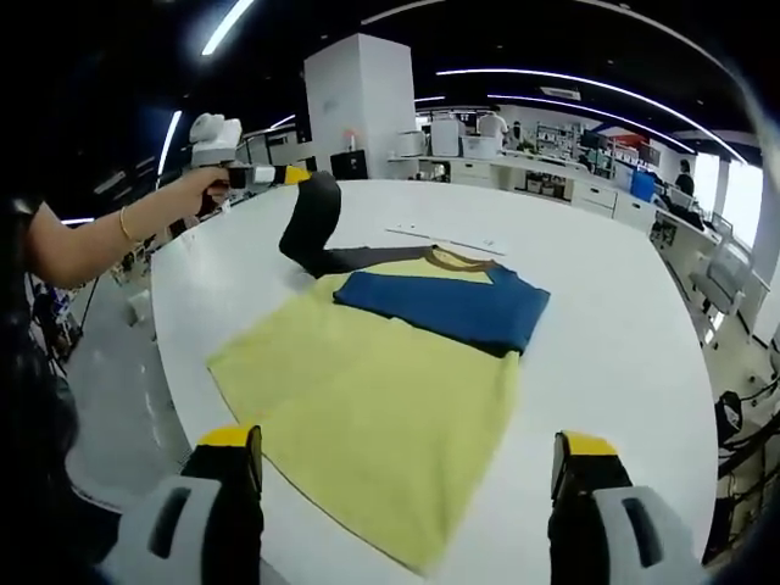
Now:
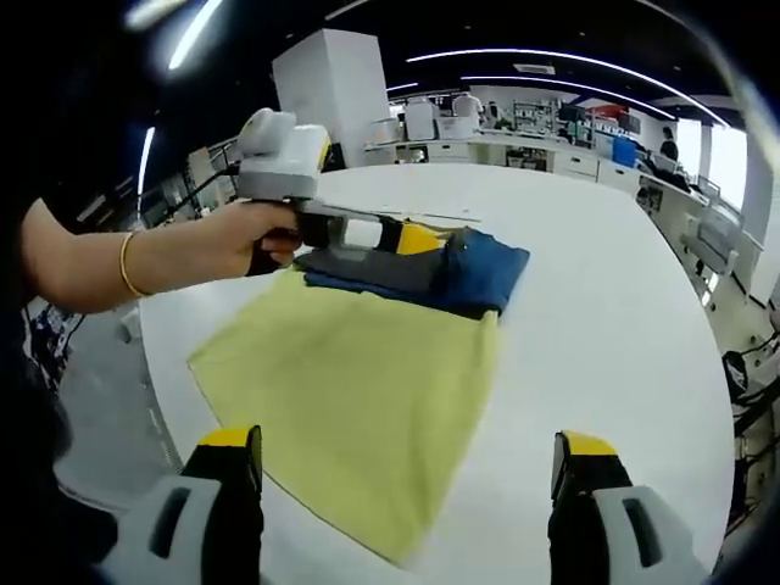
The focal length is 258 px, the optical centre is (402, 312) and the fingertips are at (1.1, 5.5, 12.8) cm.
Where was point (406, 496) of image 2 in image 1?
[427, 511]
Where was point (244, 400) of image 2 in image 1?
[265, 407]
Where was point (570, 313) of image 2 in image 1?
[583, 357]
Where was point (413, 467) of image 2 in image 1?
[433, 486]
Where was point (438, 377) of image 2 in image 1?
[461, 409]
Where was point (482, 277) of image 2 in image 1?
[506, 316]
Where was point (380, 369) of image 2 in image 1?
[408, 397]
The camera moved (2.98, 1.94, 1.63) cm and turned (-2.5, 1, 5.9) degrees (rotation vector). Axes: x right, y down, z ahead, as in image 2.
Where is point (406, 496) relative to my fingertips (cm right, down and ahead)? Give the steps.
Same point in image 1: (427, 511)
Lens distortion: too large to triangulate
Estimated depth: about 14.3 cm
Right of the camera: about 0.3 cm
Down from the camera: about 12.5 cm
Offset = (right, down, depth) - fingertips = (0.3, 12.5, 14.3) - (1.1, 5.5, 12.8) = (-0.8, 7.0, 1.5) cm
Is that point where the fingertips would close? no
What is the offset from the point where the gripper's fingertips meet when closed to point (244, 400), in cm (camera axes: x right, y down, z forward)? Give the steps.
Same point in image 1: (265, 407)
Lens distortion: too large to triangulate
Estimated depth: about 22.0 cm
Right of the camera: about -16.5 cm
Down from the camera: about 9.1 cm
Offset = (right, down, depth) - fingertips = (-16.5, 9.1, 22.0) - (1.1, 5.5, 12.8) = (-17.6, 3.6, 9.2) cm
Is that point where the fingertips would close? no
